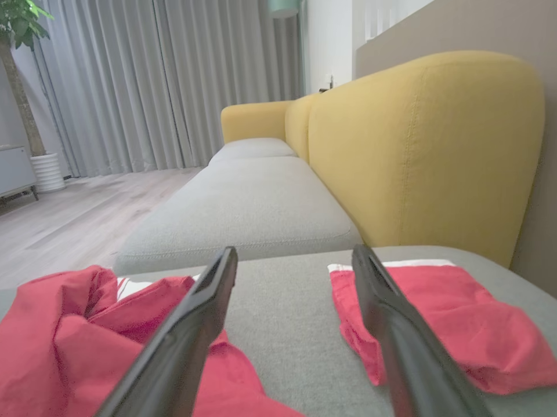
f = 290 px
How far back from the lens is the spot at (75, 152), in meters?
3.54
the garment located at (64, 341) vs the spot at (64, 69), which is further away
spot at (64, 69)
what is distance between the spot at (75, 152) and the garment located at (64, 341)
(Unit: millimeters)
4122
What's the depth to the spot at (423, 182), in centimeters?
55
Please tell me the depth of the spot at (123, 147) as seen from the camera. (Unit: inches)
141
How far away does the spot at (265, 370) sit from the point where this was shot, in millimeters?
233
